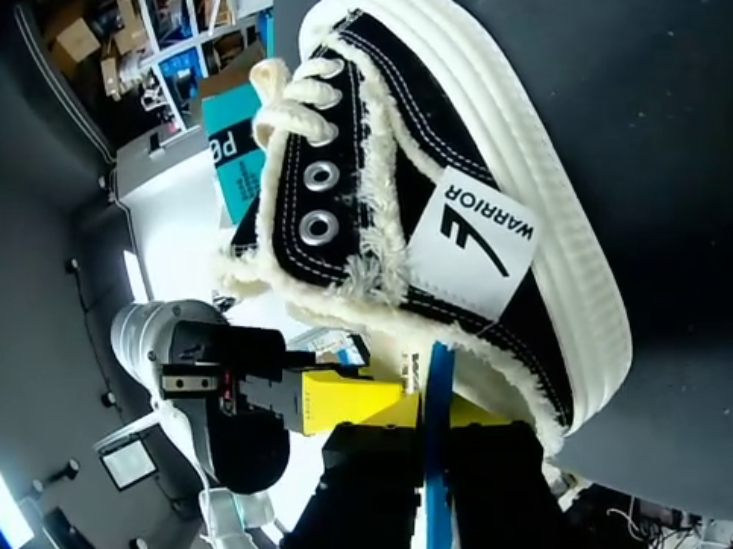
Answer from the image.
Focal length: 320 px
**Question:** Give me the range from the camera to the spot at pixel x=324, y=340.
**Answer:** Roughly 1702 mm from the viewpoint.

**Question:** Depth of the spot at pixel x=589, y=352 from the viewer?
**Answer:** About 83 mm.

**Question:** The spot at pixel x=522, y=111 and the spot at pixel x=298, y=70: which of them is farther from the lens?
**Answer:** The spot at pixel x=298, y=70 is further away.

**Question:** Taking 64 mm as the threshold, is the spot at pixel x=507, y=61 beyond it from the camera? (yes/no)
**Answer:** yes

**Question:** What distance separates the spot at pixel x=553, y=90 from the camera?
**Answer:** About 83 mm.

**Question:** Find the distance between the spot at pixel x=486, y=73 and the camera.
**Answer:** Close to 93 mm.

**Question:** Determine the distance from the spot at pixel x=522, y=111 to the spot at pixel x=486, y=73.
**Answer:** Just about 20 mm.

